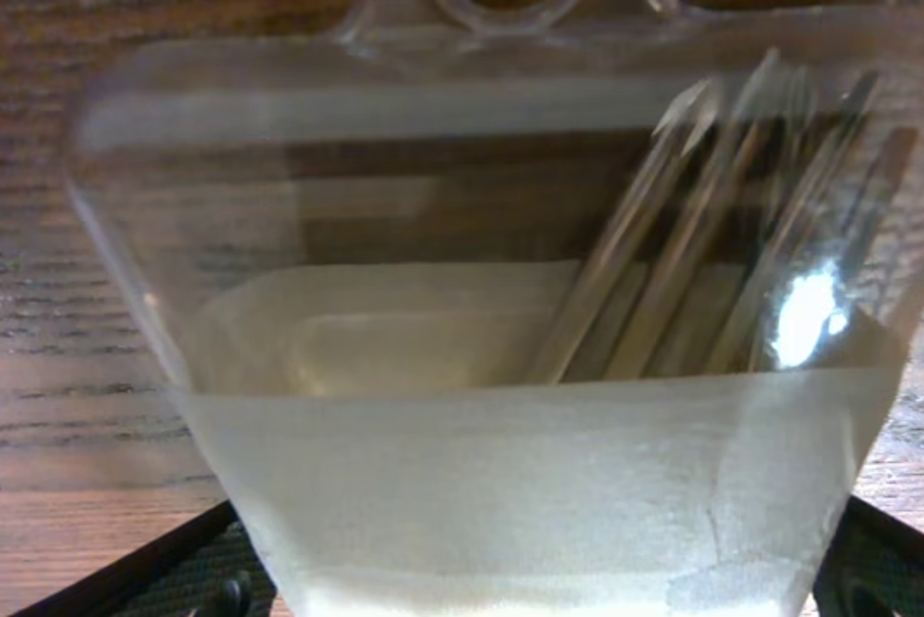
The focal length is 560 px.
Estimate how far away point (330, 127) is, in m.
0.06
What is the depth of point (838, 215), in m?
0.07
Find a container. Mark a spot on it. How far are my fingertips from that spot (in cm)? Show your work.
Where the fingertips would meet: pixel (539, 515), depth ≈ 9.5 cm
Container: pixel (348, 187), depth ≈ 6.5 cm
Ahead = object depth − fingertip depth = 6.5 − 9.5 = -3.0 cm
Right of the fingertips ≈ -2.2 cm
Down from the fingertips ≈ -4.9 cm
Total distance = √(ahead² + right² + down²) = √((-3.0)² + (-2.2)² + (-4.9)²) = 6.2 cm
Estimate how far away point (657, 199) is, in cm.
6.5
